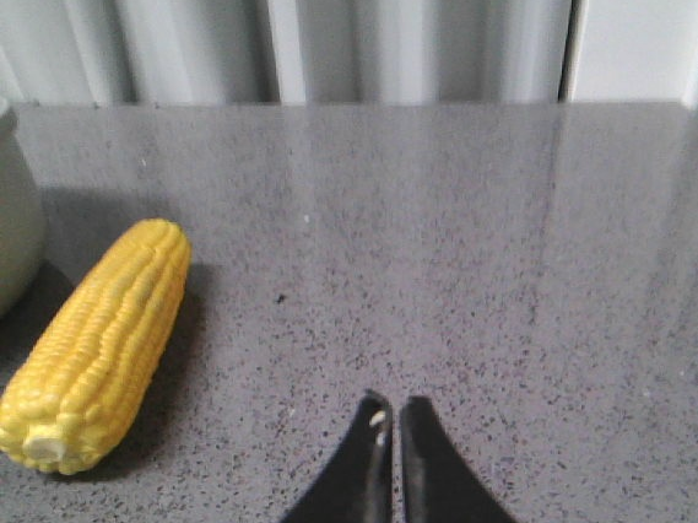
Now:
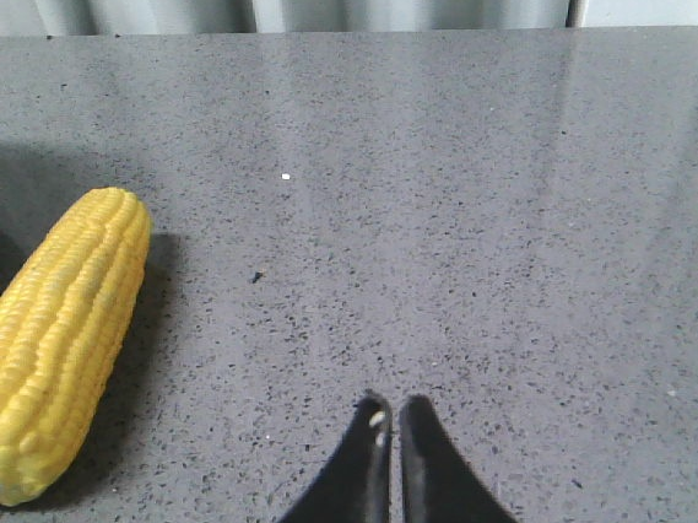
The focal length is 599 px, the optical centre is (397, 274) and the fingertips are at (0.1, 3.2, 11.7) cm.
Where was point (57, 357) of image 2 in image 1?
[116, 347]
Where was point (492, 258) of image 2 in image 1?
[489, 285]
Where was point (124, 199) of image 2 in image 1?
[169, 229]
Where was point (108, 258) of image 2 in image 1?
[157, 273]
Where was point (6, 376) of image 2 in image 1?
[76, 358]
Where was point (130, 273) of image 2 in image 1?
[174, 288]
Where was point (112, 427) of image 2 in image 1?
[154, 417]
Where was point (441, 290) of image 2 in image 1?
[443, 310]
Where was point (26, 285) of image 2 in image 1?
[89, 290]
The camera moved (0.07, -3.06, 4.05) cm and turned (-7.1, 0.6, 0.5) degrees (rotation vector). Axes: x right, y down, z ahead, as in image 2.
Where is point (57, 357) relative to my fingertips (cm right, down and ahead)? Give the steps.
Same point in image 1: (116, 347)
Lens distortion: small
Corrected for the turn = (116, 347) rotated by (7.1, -0.6, -0.5) degrees = (111, 275)
Disparity in y = 275 − 357 = -82 px
Pixels from centre = 275 − 274 = 1 px
Depth = (focal length × move down − pixels from centre × move ahead) ÷ disparity = (599 × (-3.06) − 1 × 4.05) ÷ (-82) = (-1832.94 − 4.05) ÷ (-82) = -1836.99 ÷ (-82) = 22.4 cm
Right of the camera ≈ -12.6 cm
Down from the camera ≈ 3.1 cm
From the fingertips = (right, down, depth) − fingertips = (-12.6, 3.1, 22.4) − (0.1, 3.2, 11.7) = (-12.7, -0.1, 10.7) cm
If I closed now, would that point be between the fingertips? no
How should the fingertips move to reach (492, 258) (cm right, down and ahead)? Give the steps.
Same point in image 1: (489, 285)
Lens distortion: small
Corrected for the turn = (489, 285) rotated by (7.1, -0.6, -0.5) degrees = (483, 210)
Disparity in y = 210 − 258 = -48 px
Pixels from centre = 210 − 274 = -64 px
Depth = (focal length × move down − pixels from centre × move ahead) ÷ disparity = (599 × (-3.06) − (-64) × 4.05) ÷ (-48) = (-1832.94 − (-259.2)) ÷ (-48) = -1573.74 ÷ (-48) = 32.8 cm
Right of the camera = (x − centre x) × depth ÷ focal length = (492 − 397) × 32.8 ÷ 599 = 5.2 cm
Down from the camera = (y − centre y) × depth ÷ focal length = (258 − 274) × 32.8 ÷ 599 = -0.9 cm
From the fingertips = (right, down, depth) − fingertips = (5.2, -0.9, 32.8) − (0.1, 3.2, 11.7) = (5.1, -4.1, 21.1) cm
If I closed now, would that point be between the fingertips? no
